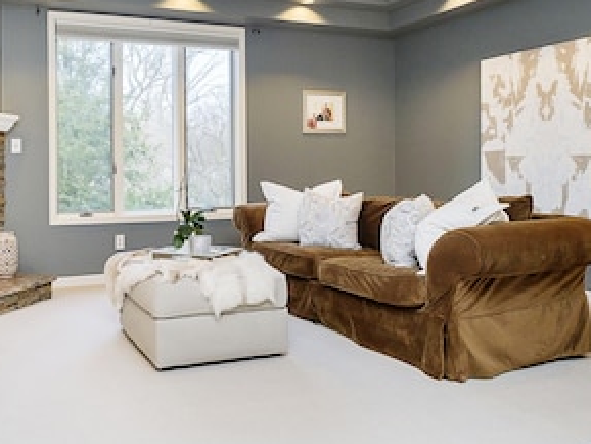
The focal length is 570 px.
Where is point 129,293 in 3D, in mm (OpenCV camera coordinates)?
(-987, 422, 3297)

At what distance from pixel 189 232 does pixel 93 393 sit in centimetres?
127

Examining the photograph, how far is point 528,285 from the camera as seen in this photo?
3.32m

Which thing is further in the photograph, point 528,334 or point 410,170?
point 410,170

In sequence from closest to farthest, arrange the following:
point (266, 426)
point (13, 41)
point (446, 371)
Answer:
point (266, 426) → point (446, 371) → point (13, 41)

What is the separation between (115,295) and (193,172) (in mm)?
2294

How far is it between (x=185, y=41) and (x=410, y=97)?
2596mm

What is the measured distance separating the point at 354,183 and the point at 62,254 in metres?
3.23

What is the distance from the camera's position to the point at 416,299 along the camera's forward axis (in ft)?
10.3

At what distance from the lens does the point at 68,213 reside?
483 centimetres

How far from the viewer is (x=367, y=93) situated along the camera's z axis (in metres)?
6.52

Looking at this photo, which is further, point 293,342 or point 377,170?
point 377,170

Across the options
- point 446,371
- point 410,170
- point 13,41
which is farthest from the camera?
point 410,170

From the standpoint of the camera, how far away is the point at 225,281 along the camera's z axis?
3.07 meters

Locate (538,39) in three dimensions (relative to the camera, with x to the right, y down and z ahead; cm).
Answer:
(200, -156, 523)

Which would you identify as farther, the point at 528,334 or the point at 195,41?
the point at 195,41

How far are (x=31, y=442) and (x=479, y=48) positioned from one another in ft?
17.0

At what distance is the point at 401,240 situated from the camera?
352cm

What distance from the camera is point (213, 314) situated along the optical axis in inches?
121

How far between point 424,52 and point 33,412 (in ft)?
17.5

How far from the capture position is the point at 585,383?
3182 mm

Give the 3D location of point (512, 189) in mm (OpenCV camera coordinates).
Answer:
(1839, -317, 5519)

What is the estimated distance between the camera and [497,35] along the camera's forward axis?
18.3ft
